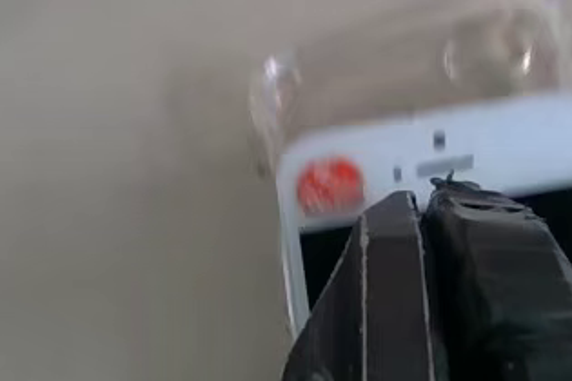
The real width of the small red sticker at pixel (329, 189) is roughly 0.011 m.
